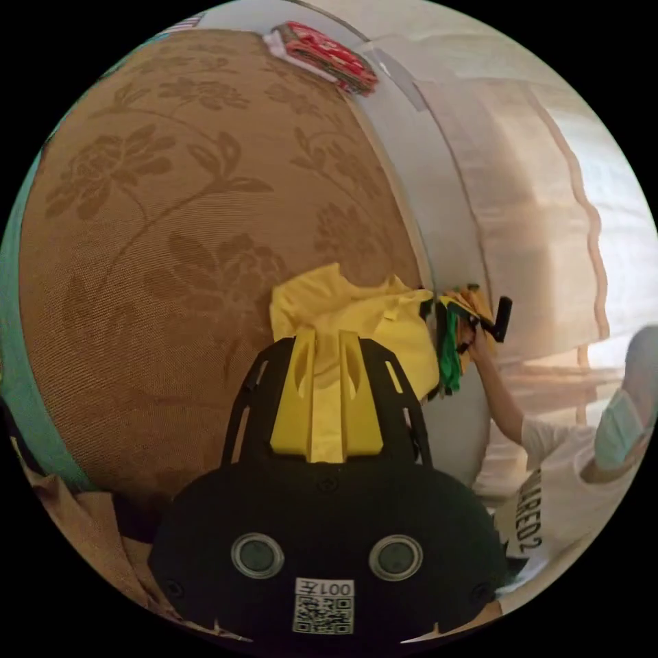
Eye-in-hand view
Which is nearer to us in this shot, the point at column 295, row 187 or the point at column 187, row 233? the point at column 187, row 233
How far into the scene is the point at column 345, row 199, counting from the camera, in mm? 376mm
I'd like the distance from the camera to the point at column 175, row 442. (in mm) 148mm
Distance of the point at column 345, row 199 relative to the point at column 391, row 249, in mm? 193mm
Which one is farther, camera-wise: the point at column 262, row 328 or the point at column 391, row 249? the point at column 391, row 249
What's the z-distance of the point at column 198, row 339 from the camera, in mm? 181mm
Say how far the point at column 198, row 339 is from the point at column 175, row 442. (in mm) 119mm
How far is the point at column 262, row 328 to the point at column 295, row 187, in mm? 257mm
